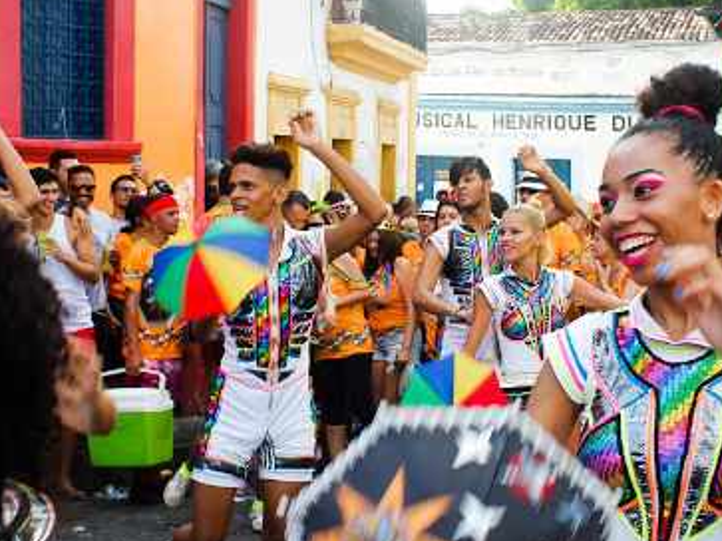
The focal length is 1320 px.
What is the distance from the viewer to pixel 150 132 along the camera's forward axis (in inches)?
548

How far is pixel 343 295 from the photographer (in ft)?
31.5

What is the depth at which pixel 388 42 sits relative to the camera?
70.0 ft

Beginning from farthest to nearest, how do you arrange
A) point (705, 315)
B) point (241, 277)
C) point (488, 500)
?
point (241, 277)
point (705, 315)
point (488, 500)

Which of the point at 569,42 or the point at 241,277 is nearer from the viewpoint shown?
the point at 241,277

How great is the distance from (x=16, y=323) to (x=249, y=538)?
256 inches

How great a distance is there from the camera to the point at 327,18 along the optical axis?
1981 cm

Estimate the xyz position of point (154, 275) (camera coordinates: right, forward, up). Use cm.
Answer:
(-76, 488, -2)

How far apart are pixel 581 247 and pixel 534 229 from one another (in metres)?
4.20

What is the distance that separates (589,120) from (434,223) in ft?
85.0

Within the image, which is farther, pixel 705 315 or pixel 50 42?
pixel 50 42

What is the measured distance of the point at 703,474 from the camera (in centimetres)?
263

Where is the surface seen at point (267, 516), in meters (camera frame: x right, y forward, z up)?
(-0.40, 5.73, -1.06)

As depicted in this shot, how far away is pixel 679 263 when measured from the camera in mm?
2240

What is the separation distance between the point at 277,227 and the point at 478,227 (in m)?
3.24

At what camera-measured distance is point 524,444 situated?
2.00 metres

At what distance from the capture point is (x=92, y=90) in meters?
13.4

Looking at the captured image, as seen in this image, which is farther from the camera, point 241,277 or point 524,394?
point 524,394

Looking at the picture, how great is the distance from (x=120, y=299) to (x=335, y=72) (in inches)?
427

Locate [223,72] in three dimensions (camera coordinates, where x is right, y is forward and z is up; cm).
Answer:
(-169, 1628, 244)

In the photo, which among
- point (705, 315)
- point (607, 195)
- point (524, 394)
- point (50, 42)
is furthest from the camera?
point (50, 42)

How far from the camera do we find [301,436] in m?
5.85

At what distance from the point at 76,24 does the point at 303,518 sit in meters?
11.8
